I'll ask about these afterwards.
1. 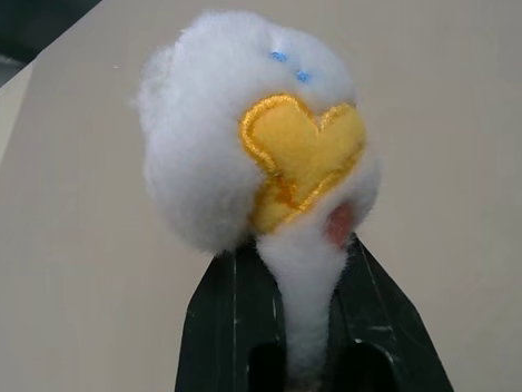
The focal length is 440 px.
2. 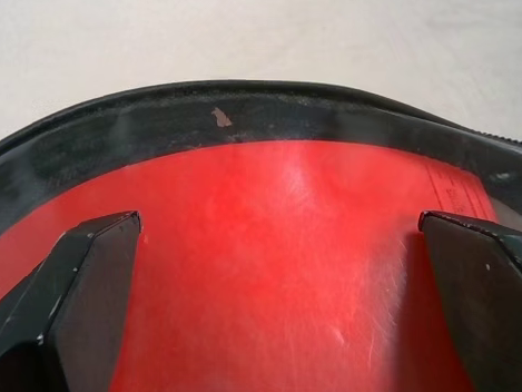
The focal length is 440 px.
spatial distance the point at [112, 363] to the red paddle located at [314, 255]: 2.0 inches
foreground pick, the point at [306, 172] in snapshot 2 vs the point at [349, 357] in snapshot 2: the point at [349, 357] in snapshot 2
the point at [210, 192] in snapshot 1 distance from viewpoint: 2.6 inches
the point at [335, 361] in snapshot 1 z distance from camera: 2.5 inches
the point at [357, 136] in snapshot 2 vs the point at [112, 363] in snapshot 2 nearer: the point at [112, 363] in snapshot 2
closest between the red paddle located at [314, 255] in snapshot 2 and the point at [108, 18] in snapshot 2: the red paddle located at [314, 255] in snapshot 2
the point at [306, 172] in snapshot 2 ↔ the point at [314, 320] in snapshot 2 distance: 1.6 inches
